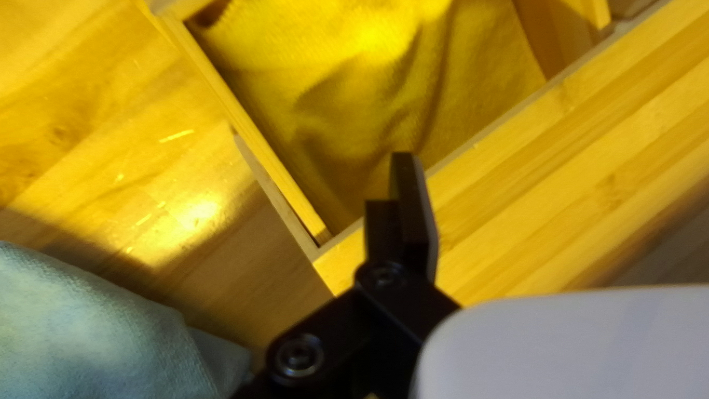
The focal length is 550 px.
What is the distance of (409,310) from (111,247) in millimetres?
300

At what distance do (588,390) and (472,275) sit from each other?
0.651ft

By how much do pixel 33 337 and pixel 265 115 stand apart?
185mm

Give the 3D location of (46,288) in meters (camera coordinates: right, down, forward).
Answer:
(-0.169, 0.049, 0.300)

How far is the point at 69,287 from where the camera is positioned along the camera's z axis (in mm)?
308

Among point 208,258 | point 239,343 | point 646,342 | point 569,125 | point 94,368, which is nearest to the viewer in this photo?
point 646,342

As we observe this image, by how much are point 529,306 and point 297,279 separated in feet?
1.156

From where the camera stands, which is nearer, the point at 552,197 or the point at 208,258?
the point at 552,197

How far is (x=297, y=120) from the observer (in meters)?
0.348

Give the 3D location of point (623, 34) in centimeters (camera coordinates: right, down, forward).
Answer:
(11.4, -7.0, 23.4)

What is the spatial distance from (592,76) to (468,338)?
0.645ft

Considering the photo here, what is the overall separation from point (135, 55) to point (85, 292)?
139 mm

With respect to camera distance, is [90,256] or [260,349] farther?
[260,349]

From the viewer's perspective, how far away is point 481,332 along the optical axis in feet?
0.243

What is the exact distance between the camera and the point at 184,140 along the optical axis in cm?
33.6

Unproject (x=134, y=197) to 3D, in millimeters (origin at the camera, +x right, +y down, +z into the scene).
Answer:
(-137, -1, 338)

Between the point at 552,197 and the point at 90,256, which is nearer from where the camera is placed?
the point at 552,197

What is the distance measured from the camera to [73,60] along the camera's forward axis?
0.954ft

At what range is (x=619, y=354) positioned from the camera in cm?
7.0

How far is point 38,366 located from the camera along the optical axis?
0.320 metres

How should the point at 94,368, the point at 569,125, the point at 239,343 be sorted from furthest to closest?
the point at 239,343, the point at 94,368, the point at 569,125

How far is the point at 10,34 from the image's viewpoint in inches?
10.76

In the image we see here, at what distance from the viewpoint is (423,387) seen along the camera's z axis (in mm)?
71
